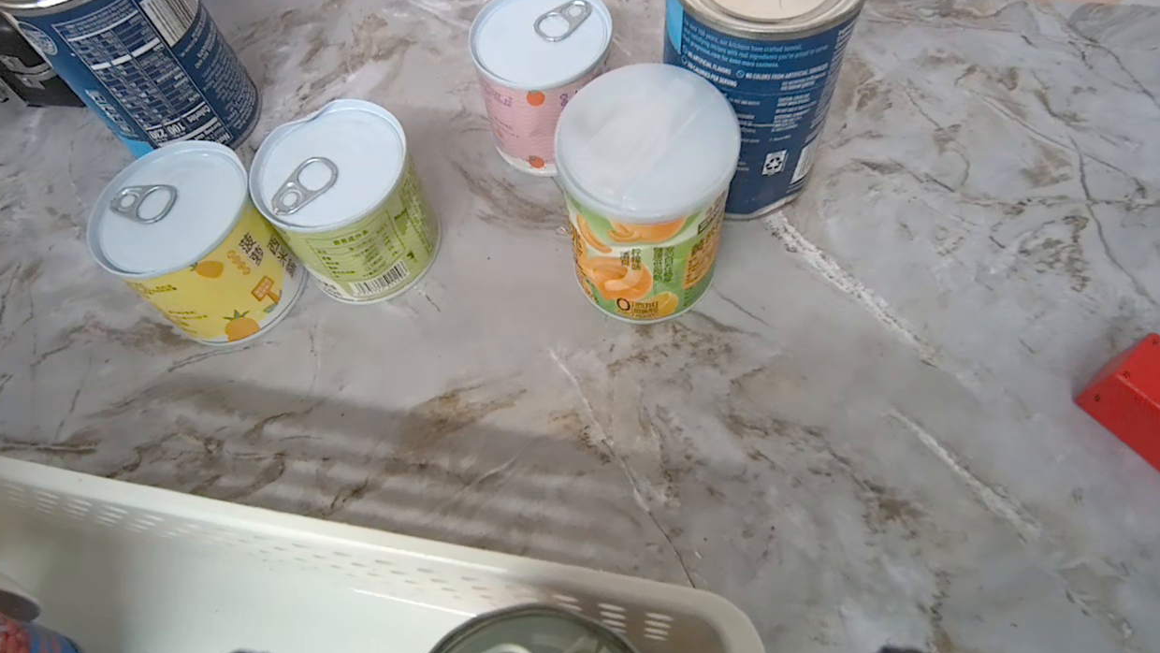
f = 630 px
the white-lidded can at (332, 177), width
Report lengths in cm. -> Around 6.4 cm across.
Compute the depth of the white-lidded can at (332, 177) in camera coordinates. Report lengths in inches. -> It's roughly 11.6 in from the lens.
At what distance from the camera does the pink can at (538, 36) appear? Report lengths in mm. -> 329 mm or so.
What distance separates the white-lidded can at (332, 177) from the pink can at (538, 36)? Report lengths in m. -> 0.125 m
